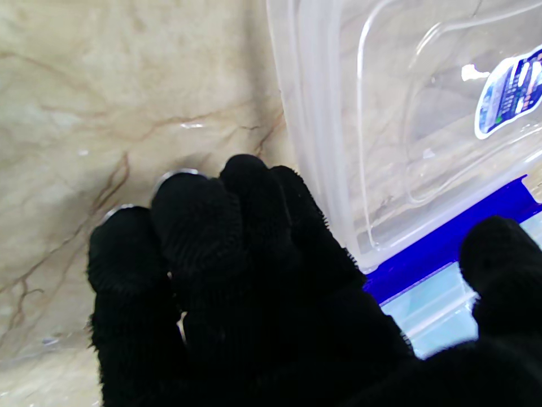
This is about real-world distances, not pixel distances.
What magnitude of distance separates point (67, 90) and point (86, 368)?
0.492 ft

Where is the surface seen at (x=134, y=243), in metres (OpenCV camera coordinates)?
(-0.038, 0.011, 0.091)

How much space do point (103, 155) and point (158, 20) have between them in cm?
4.4

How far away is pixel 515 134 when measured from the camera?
0.205 meters

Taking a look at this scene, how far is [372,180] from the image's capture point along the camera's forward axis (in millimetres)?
167

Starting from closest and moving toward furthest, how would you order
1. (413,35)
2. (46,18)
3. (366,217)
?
(46,18) < (413,35) < (366,217)

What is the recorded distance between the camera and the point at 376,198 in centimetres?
17.9

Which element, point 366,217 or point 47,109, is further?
point 366,217

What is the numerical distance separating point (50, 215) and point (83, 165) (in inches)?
0.86

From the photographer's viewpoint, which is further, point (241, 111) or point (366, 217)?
point (366, 217)

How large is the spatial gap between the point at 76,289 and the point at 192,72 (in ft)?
0.330

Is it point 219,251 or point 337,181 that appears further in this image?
point 337,181

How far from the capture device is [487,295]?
3.21 inches

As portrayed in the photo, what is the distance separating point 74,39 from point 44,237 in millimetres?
68

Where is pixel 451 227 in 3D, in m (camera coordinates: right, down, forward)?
(0.122, 0.016, 0.198)

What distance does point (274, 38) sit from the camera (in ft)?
0.325

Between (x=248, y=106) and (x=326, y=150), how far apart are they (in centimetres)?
4.4

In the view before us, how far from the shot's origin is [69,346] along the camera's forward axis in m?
0.153

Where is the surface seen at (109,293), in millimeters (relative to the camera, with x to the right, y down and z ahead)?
(-44, 25, 88)

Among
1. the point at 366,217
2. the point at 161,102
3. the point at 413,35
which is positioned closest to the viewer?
the point at 161,102

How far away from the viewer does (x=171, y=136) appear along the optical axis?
0.353 ft

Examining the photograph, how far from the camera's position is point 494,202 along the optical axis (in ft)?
0.672

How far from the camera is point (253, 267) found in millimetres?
90
